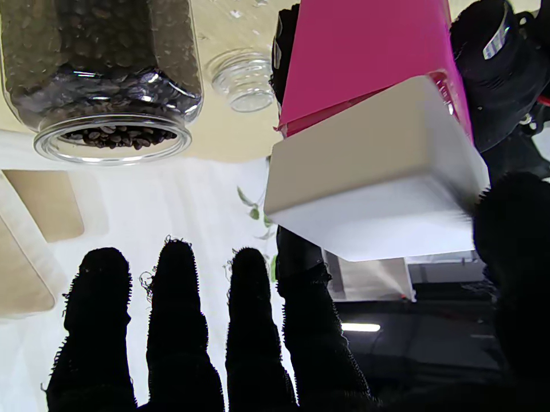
Q1. I want to know how far the surface at (423, 315) is from the camera.
A1. 154.0 inches

Q2. I want to know how far the surface at (110, 231) is from the camera.
A2. 21.4 inches

Q3. I want to know how far the surface at (204, 35) is from the camera.
A3. 12.8 inches

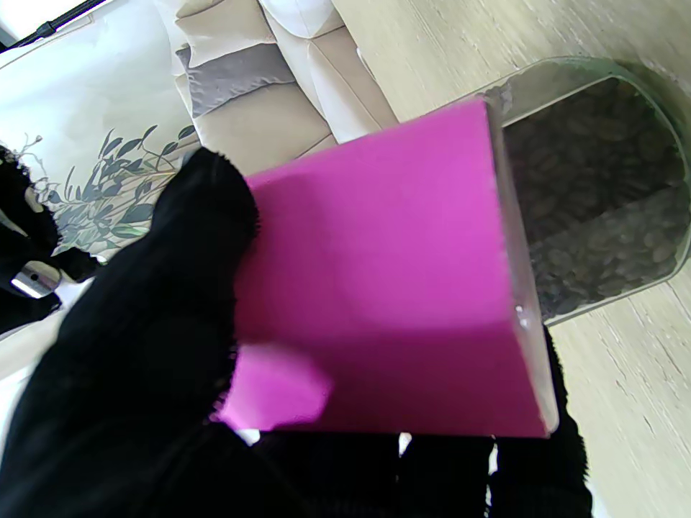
Q4. I want to know how far the pink label seen at (385, 273) is from the camera.
A4. 3.1 inches

Q5. I want to know how far the surface at (513, 319) is from the camera.
A5. 2.7 inches

Q6. I want to know how far the surface at (653, 207) is from the camera.
A6. 5.6 inches

